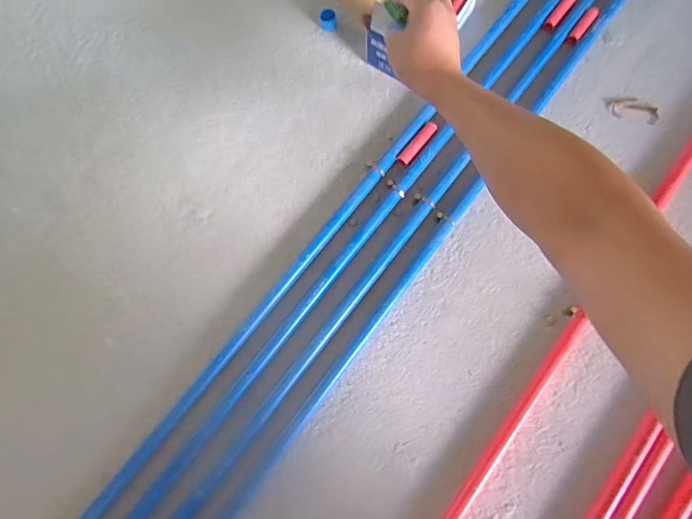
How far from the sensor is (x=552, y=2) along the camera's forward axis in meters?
0.674

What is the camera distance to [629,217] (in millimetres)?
289

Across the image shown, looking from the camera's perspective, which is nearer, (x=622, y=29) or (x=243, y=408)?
(x=243, y=408)

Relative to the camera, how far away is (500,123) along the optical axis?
385 millimetres

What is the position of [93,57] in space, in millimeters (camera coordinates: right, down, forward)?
(-417, -333, 701)

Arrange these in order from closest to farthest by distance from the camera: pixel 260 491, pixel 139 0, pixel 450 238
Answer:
pixel 260 491
pixel 450 238
pixel 139 0

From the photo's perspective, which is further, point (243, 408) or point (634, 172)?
point (634, 172)

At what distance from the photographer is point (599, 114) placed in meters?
0.643

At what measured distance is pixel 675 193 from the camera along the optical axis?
1.988 ft

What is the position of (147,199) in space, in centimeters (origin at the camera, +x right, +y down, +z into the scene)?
(-29.7, -8.9, 63.3)

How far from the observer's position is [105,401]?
1.804ft

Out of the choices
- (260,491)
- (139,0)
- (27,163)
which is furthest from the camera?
(139,0)

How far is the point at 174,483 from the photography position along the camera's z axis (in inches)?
20.09

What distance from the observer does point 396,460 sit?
52.4 centimetres

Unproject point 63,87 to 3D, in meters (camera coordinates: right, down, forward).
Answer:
(-0.459, -0.280, 0.690)

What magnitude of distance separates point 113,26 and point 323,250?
541mm

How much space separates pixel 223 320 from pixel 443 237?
1.070 feet

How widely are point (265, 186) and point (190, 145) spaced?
138 mm

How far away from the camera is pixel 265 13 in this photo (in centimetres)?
70.9

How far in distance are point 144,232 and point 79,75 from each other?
0.999ft

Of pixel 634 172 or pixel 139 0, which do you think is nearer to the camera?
pixel 634 172

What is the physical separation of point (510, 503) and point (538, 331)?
0.216 metres

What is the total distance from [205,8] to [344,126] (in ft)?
1.074
